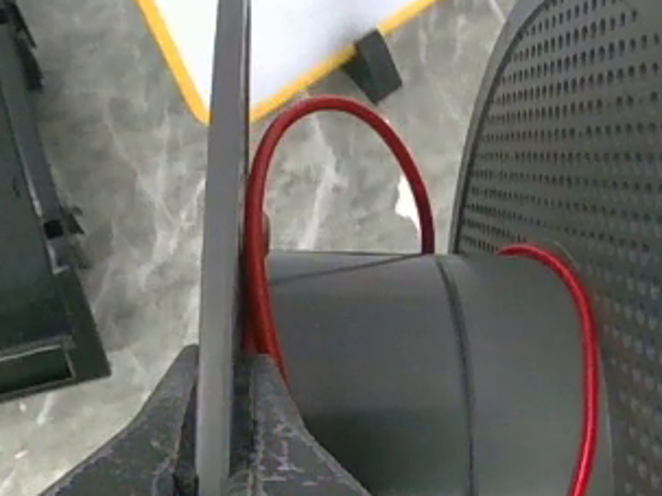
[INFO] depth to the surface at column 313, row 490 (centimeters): 9
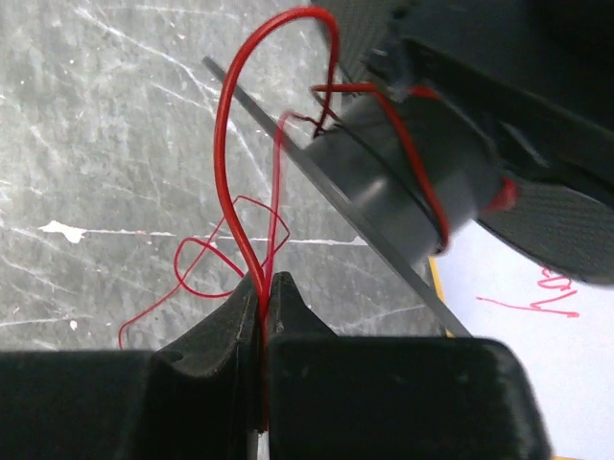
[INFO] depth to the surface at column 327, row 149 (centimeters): 18
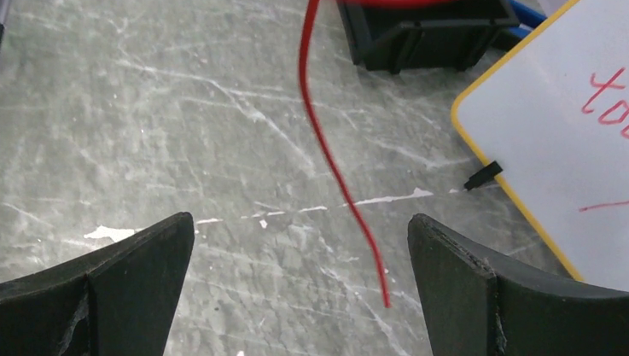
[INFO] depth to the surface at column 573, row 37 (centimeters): 33
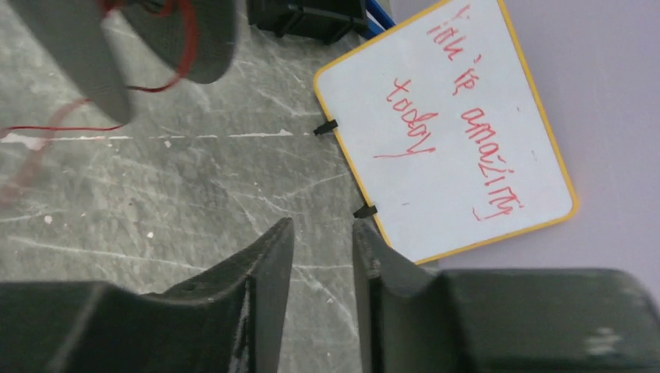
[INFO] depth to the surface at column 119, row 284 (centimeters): 37
